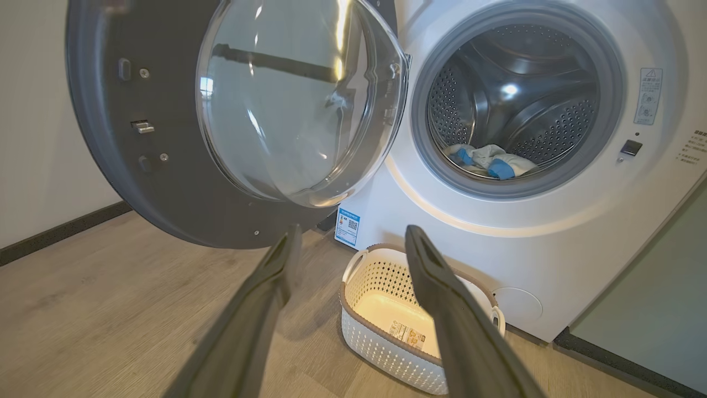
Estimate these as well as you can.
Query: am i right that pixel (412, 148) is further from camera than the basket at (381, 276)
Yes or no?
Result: No.
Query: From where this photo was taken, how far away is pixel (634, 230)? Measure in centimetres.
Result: Approximately 43.1 centimetres.
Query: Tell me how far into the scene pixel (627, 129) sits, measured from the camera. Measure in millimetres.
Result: Approximately 397 millimetres.
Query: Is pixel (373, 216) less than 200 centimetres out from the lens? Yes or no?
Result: Yes.
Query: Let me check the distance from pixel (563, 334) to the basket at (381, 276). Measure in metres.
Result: Approximately 0.427 metres.
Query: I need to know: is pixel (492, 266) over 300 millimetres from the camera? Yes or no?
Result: Yes.
